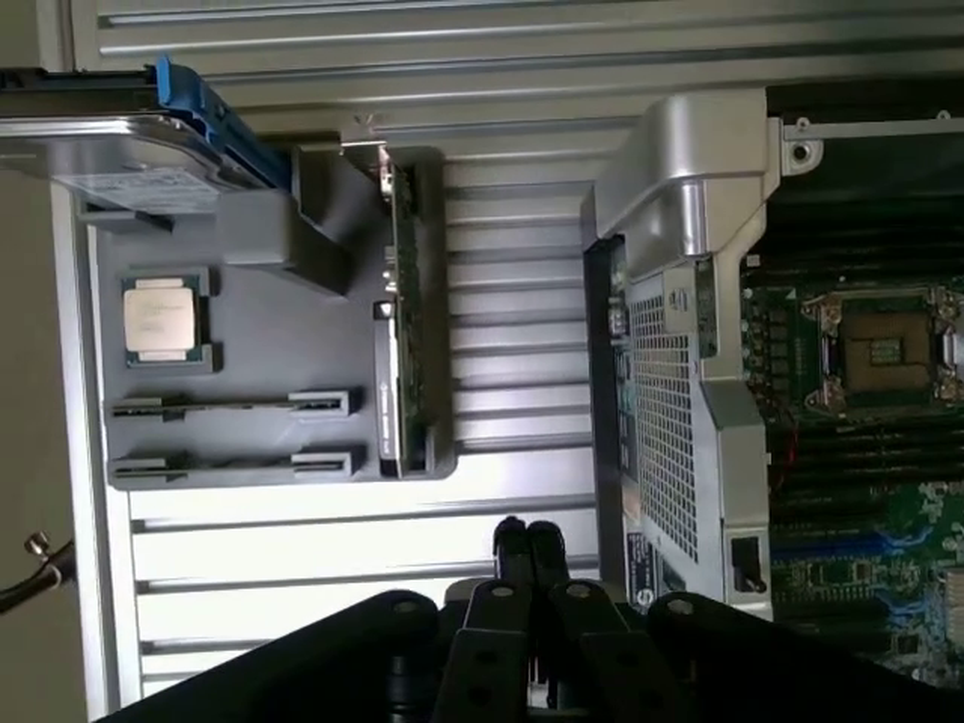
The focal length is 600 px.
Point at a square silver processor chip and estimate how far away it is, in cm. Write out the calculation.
Position in the image: (158, 305)
Opposite edges: (160, 279), (160, 360)
Size in pixels = 360 - 279 = 81 px
Actual size: about 4.8 cm
Distance from the camera = focal length * actual size / size in pixels = 600 * 4.8 / 81 = 35.6 cm
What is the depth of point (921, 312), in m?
0.36
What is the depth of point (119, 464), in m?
0.34
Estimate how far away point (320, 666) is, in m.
0.09
